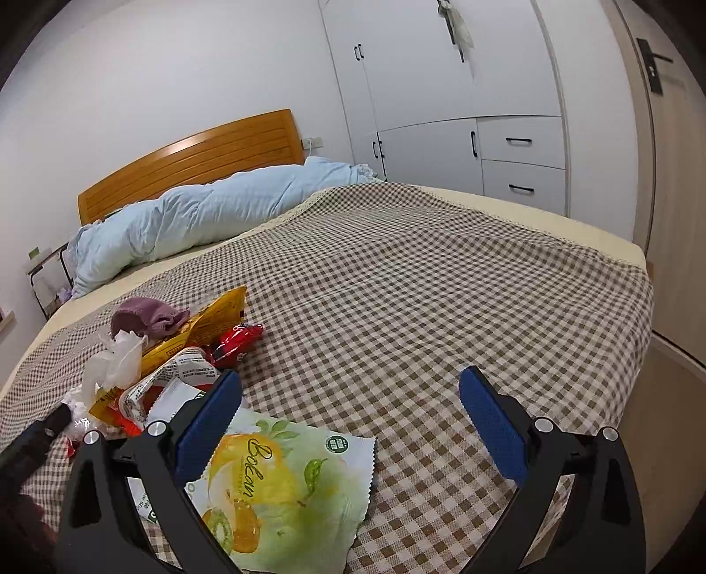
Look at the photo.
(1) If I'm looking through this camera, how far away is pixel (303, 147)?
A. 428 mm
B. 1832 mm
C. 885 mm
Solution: B
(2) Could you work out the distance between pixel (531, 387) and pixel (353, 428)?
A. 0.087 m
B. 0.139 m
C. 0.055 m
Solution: B
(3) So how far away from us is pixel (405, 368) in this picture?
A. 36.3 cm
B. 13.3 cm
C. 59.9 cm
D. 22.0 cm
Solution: D
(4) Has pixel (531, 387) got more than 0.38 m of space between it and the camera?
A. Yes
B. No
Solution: B
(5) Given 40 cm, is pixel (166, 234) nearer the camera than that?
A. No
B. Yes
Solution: A
